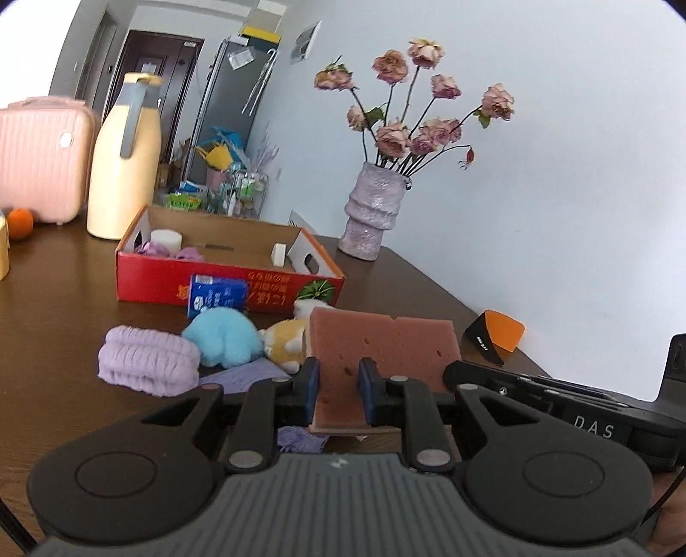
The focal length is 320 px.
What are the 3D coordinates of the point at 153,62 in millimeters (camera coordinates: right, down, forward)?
(-2534, -3033, 2953)

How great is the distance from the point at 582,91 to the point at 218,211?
2.29m

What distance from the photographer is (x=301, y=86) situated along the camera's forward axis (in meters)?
1.82

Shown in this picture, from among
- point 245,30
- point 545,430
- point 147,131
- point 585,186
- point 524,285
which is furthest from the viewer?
point 245,30

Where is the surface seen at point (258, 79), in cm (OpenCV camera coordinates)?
(-77.8, -195.0, 247.3)

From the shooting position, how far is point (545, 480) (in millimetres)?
45

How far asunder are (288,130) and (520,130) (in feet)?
5.38

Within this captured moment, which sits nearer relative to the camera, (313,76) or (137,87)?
(137,87)

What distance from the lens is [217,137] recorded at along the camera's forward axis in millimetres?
2500

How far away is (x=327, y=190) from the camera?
1.42 m

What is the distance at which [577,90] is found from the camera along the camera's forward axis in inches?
18.43

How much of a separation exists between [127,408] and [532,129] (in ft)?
2.88

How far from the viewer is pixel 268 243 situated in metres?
0.62

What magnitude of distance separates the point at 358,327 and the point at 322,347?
0.02 m

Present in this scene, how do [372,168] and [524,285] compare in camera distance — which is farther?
[372,168]

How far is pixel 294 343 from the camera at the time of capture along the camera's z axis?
1.092 ft

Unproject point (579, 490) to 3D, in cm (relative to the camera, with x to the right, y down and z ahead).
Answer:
(4.6, 3.9, 3.9)

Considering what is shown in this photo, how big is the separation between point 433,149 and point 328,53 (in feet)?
4.74

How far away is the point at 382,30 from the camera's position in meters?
1.09

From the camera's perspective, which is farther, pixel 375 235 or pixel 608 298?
pixel 375 235

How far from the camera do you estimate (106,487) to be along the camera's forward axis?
40 mm

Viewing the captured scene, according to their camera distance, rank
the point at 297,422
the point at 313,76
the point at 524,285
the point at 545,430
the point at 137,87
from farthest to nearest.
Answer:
the point at 313,76 > the point at 524,285 > the point at 137,87 > the point at 297,422 > the point at 545,430

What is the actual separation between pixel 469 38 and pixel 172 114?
4.21 meters
